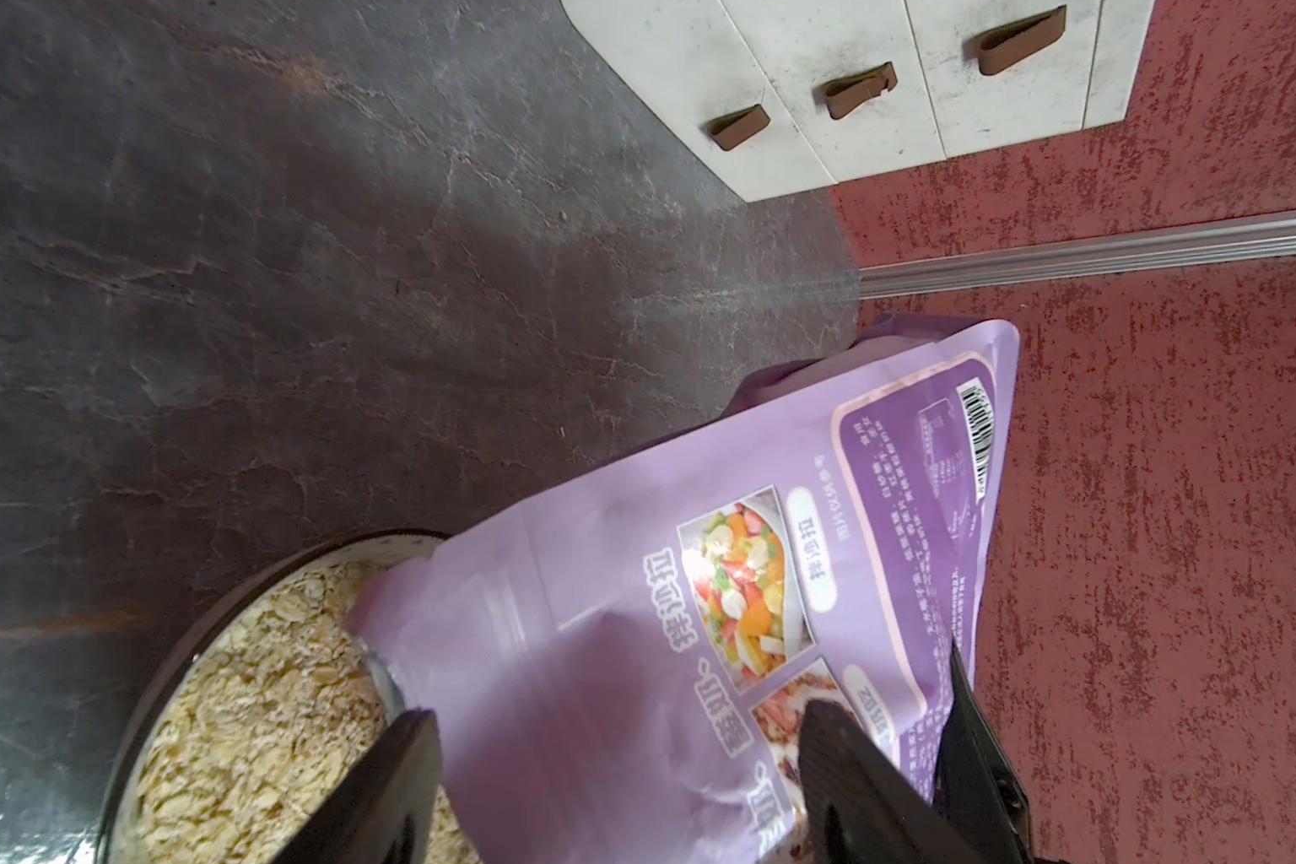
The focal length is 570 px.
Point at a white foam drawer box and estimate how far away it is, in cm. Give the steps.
Location: (837, 45)
Endpoints: (601, 55), (1140, 55)
Size in pixels = 1140 - 601 = 539 px
Actual size ≈ 28.6 cm
Depth = focal length · actual size / size in pixels = 570 · 28.6 / 539 = 30.2 cm
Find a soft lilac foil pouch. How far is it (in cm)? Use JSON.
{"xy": [567, 632], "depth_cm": 11.9}
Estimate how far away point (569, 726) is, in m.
0.11
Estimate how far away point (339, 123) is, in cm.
20.5
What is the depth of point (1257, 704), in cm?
53.7
